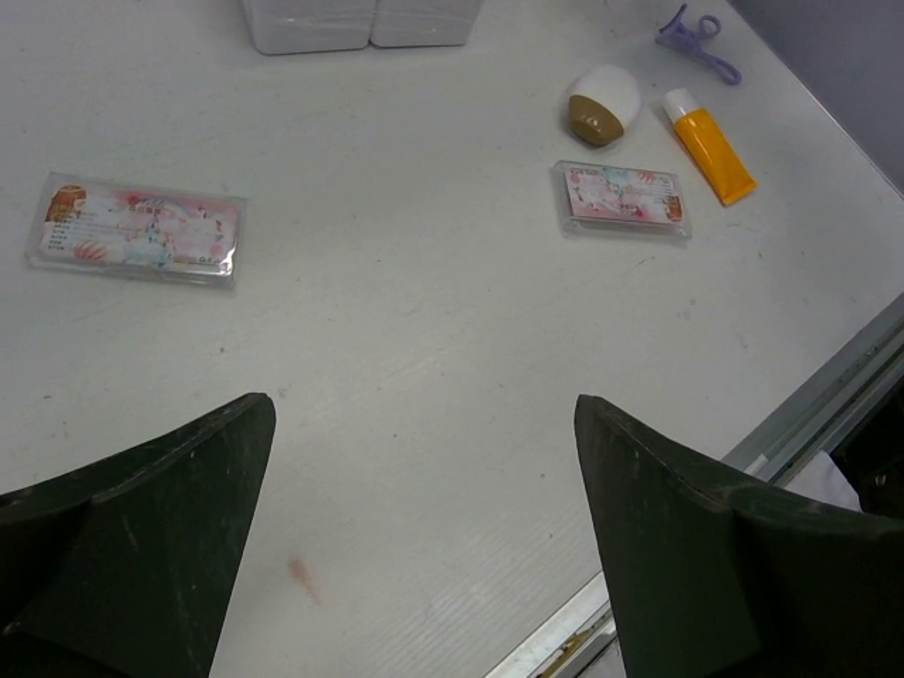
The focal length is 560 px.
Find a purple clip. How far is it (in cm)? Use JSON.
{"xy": [675, 36], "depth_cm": 56.0}
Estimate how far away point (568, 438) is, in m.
0.382
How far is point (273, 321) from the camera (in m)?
0.355
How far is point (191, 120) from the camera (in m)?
0.390
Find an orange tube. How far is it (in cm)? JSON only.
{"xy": [698, 130], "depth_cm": 50.2}
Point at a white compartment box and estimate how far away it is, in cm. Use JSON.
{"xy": [287, 27], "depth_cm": 40.9}
